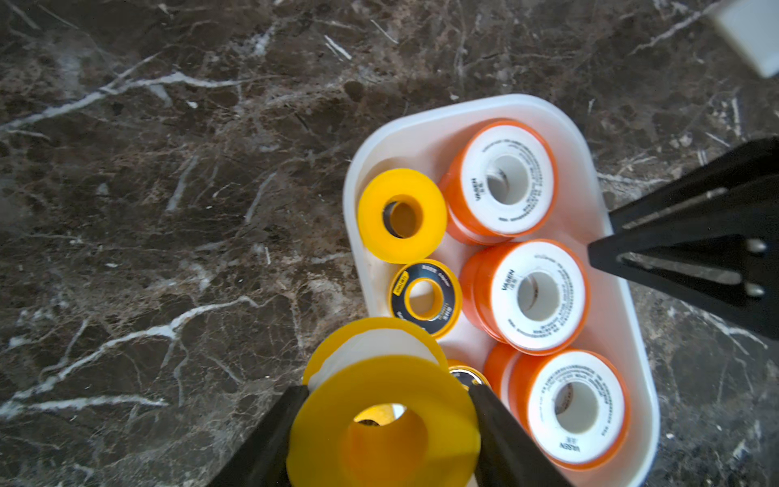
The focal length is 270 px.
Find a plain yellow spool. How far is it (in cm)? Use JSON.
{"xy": [401, 208], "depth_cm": 18.7}
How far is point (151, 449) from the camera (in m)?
0.187
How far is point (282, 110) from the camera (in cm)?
21.4
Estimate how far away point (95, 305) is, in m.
0.187
